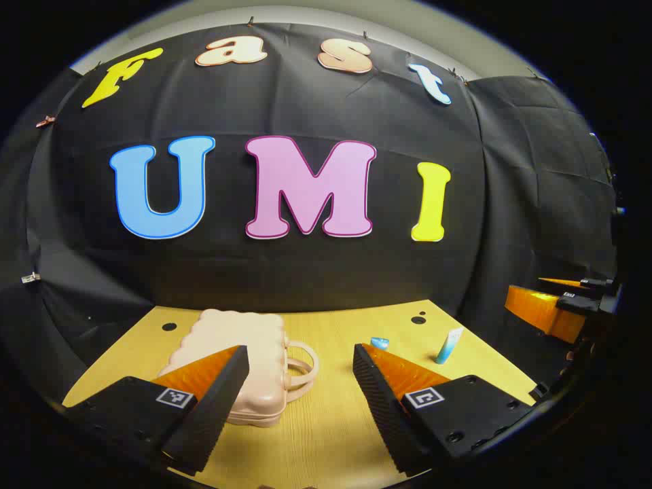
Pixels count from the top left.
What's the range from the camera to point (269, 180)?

0.528 metres

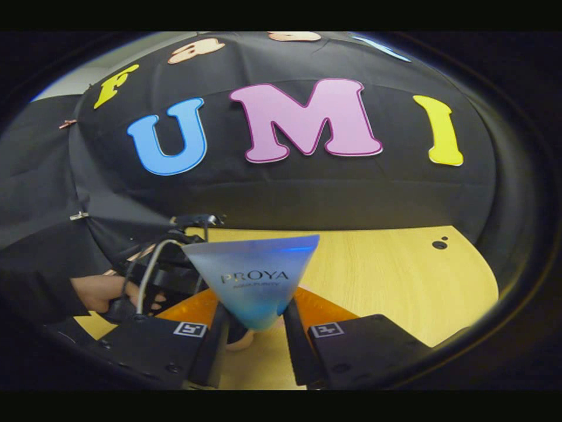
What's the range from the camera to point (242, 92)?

0.420 metres

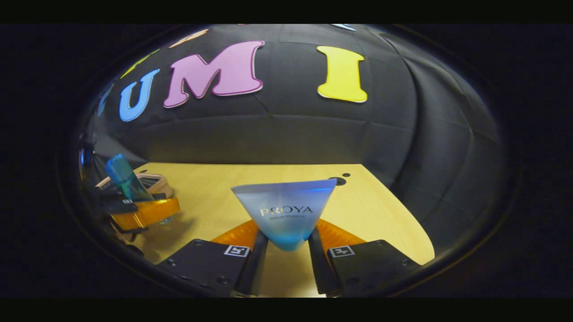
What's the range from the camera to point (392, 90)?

0.353 metres

